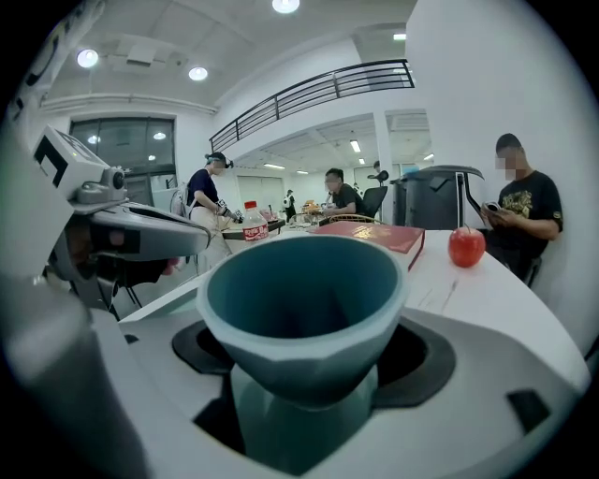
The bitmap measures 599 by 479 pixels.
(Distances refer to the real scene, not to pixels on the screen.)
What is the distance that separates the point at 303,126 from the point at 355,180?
4250mm

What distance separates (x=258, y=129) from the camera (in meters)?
3.072

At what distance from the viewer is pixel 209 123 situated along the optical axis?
395.4 cm

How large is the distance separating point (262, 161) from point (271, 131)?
2.040 m

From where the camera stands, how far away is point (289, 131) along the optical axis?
2740 millimetres

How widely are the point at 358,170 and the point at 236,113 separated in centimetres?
535.9

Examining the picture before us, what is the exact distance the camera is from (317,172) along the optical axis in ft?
21.066

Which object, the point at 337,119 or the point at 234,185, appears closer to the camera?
the point at 337,119

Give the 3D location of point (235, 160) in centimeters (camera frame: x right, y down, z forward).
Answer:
(-217.5, -245.2, 397.5)

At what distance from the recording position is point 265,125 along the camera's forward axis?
2979 millimetres

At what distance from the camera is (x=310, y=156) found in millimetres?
4896

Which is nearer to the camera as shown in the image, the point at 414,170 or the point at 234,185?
the point at 414,170

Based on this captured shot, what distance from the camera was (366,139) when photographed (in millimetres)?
3428

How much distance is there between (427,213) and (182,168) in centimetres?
600.2

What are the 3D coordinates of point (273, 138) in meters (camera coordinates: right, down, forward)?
(-0.703, -2.352, 2.971)

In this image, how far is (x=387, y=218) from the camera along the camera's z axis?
92.98 inches

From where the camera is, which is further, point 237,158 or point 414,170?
point 237,158
